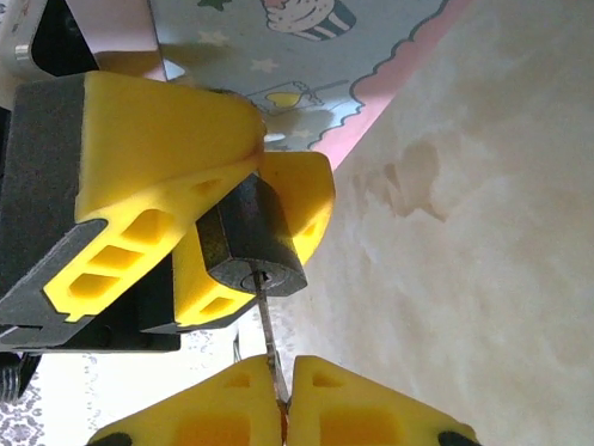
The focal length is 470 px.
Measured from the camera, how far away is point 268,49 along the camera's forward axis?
0.316ft

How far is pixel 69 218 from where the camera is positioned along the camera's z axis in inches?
3.52

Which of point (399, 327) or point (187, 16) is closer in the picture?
point (187, 16)

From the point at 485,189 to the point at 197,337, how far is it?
27.35 inches

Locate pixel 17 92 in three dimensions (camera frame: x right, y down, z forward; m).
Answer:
(-0.070, -0.033, 0.113)

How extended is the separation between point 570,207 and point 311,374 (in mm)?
68

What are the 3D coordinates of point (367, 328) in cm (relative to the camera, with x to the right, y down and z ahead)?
(3.2, 4.8, 22.0)

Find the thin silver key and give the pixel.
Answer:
(270, 344)

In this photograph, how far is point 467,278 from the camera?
0.14 meters

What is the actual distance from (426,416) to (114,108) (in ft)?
0.26

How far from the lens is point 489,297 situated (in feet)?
0.44

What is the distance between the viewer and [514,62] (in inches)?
4.62

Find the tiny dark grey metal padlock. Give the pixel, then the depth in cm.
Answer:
(249,242), 10.1 cm

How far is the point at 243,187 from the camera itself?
10.6 centimetres

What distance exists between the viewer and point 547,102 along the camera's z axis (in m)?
0.11

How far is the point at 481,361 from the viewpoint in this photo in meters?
0.14

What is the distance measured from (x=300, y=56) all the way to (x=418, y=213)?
0.09m

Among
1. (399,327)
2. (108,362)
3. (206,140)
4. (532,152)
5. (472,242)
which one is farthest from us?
(108,362)

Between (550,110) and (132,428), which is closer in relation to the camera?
(132,428)
